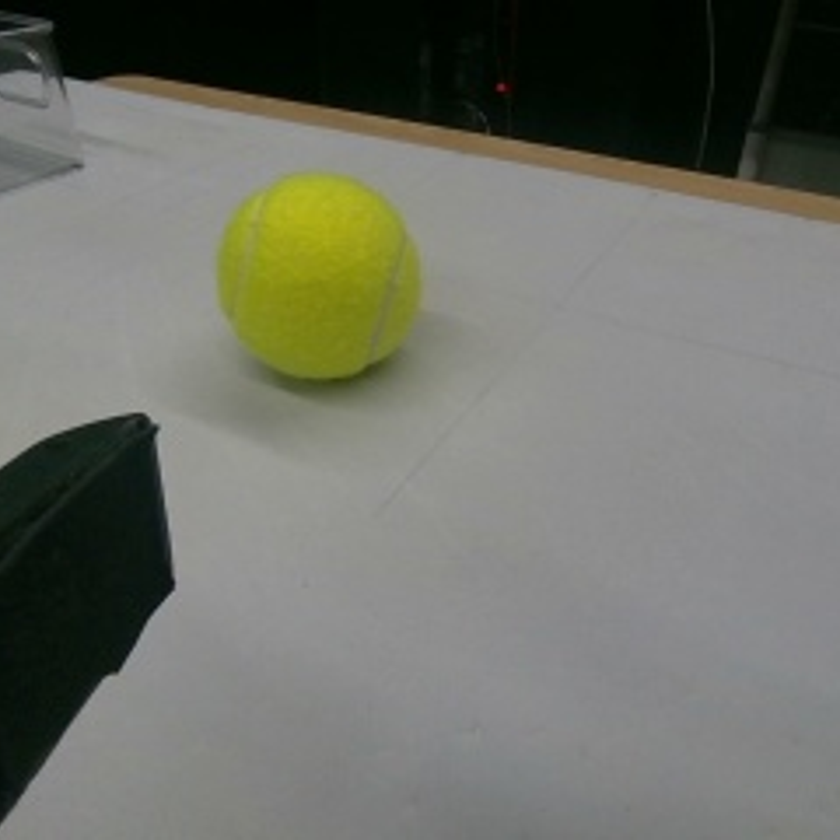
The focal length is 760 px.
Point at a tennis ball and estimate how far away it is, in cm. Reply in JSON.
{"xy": [320, 253], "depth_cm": 22.1}
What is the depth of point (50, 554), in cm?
6.6
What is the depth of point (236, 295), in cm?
23.1
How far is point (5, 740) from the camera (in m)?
0.061
